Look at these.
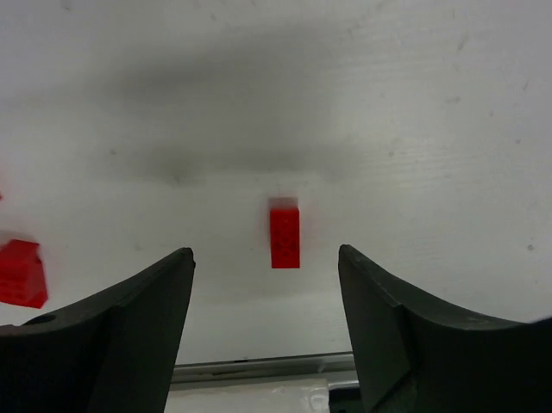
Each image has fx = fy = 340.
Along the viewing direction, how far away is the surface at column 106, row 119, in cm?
16.2 cm
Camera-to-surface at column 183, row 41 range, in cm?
14.4 cm
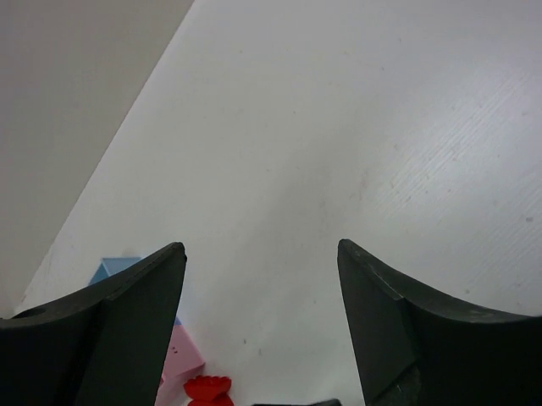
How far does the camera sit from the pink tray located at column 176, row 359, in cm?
46.7 cm
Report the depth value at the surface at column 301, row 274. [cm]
42.6 cm
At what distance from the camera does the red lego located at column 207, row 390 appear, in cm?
45.4 cm
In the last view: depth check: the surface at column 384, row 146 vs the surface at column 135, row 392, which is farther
the surface at column 384, row 146
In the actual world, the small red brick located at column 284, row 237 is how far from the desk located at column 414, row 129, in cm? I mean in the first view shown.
8.5 cm
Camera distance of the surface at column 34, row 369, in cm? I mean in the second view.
5.7 cm
